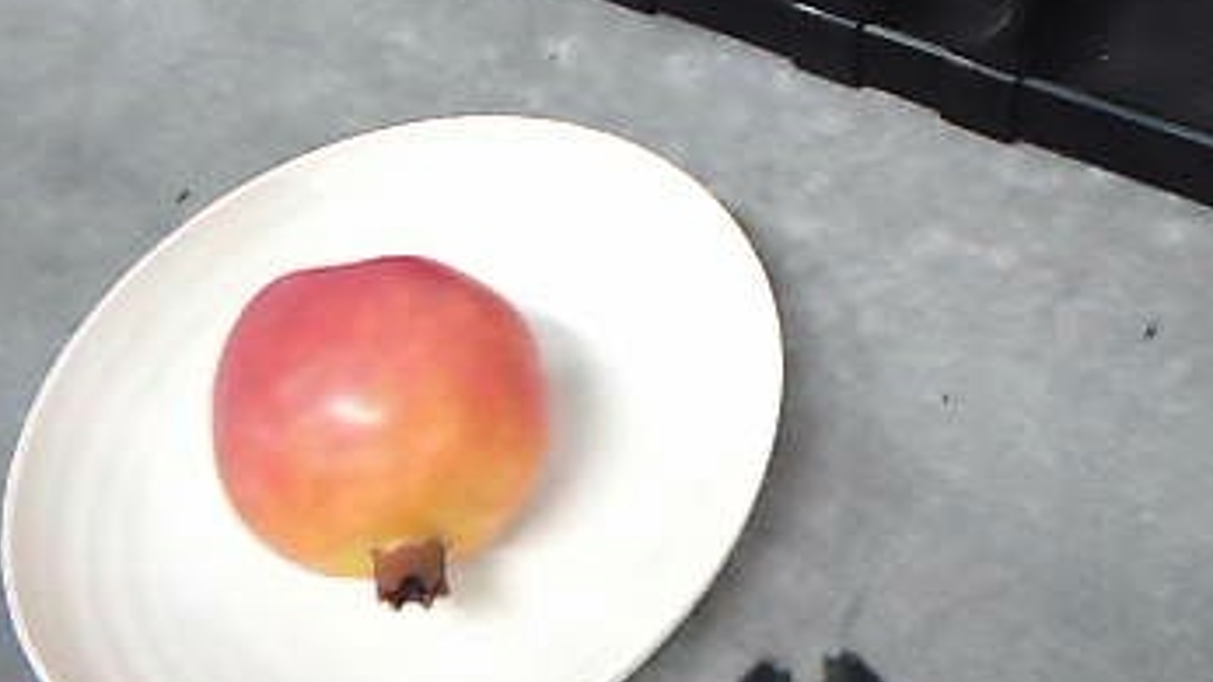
From the lens, the bench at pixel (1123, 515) is about 38.1 cm away.
The width across the pomegranate works out to 7.6 cm.
The camera is separated from the plate by 43.2 cm.
In camera coordinates, the pomegranate has a depth of 34.2 cm.
